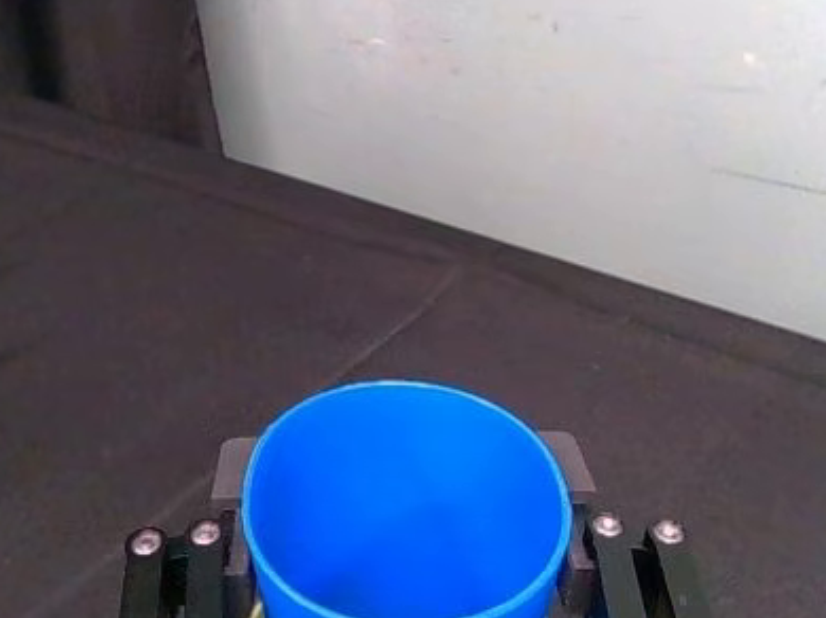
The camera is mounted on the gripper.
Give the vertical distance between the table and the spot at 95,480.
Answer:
About 0 mm
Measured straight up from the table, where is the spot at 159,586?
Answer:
About 122 mm
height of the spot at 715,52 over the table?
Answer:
About 43 mm
